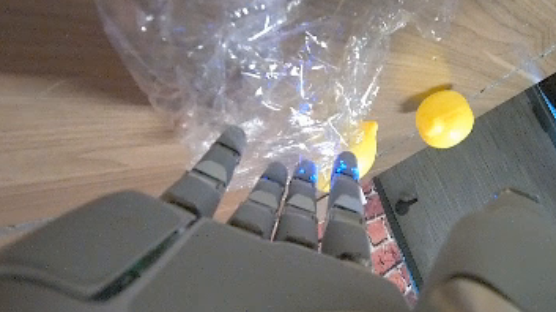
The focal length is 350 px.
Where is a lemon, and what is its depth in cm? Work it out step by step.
Location: (444, 117)
Opposite edges: (419, 131), (468, 107)
Size in pixels = √((468 - 419)² + (131 - 107)²) = 55 px
Physical size ≈ 5.8 cm
Distance = focal length · physical size / size in pixels = 350 · 5.8 / 55 = 36.9 cm
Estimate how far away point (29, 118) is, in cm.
14.7
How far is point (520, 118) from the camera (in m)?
1.75
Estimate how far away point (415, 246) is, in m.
2.13
